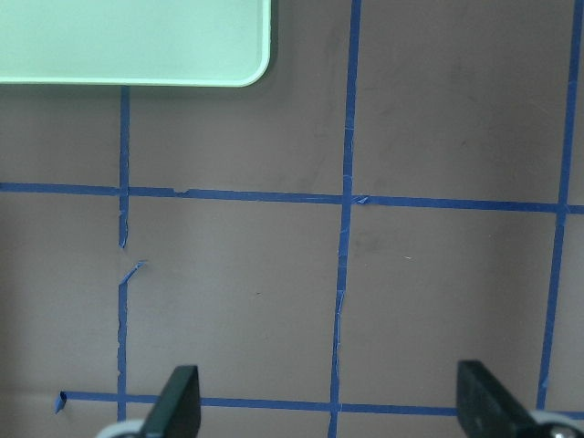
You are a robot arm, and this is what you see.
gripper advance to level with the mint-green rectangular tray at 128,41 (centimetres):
30.8
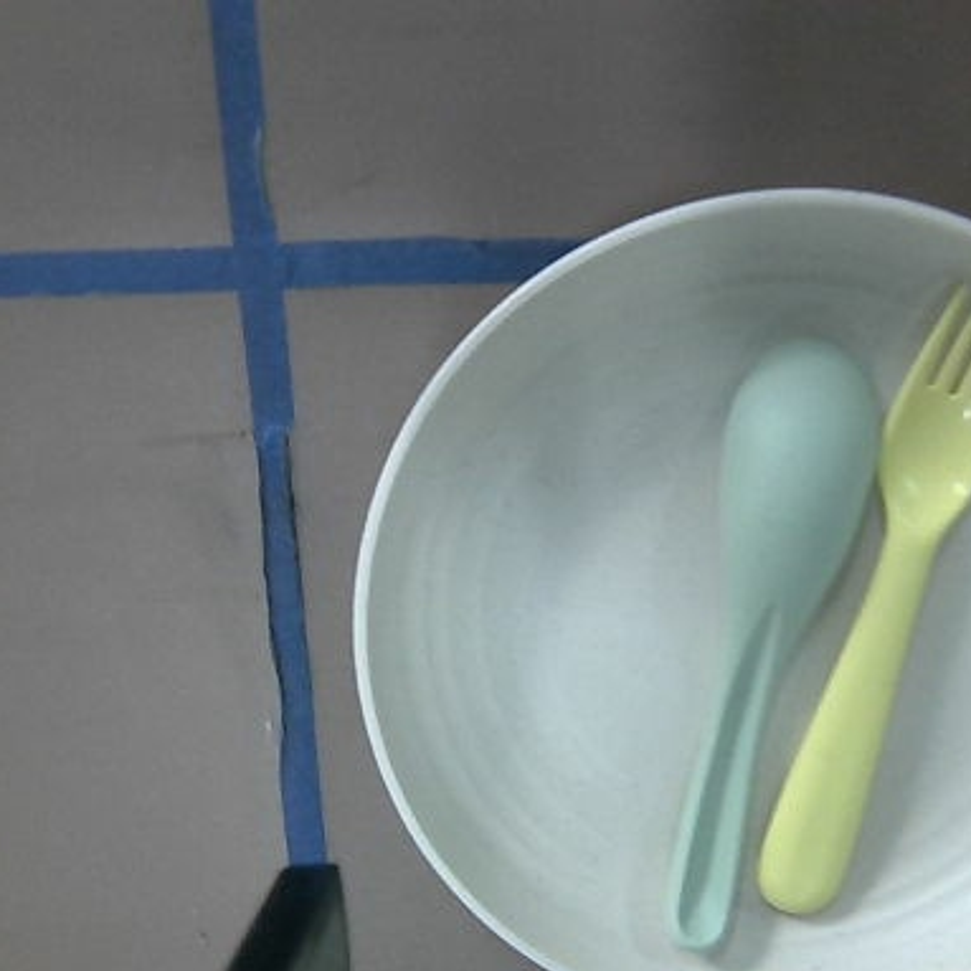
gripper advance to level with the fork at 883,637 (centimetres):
13.2
